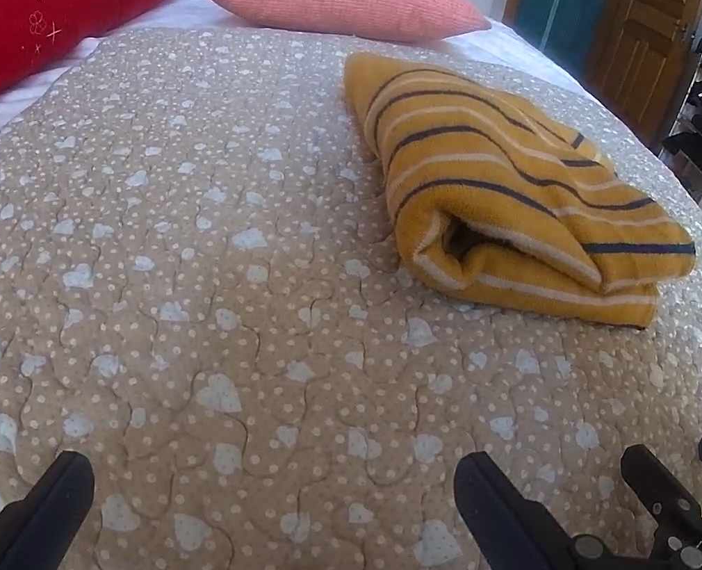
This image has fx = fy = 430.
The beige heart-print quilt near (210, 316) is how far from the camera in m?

~0.184 meters.

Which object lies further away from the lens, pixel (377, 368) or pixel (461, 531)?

Pixel (377, 368).

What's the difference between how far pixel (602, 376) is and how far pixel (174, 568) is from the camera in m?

~0.098 meters.

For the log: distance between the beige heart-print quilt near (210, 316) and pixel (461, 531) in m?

~0.140 meters.

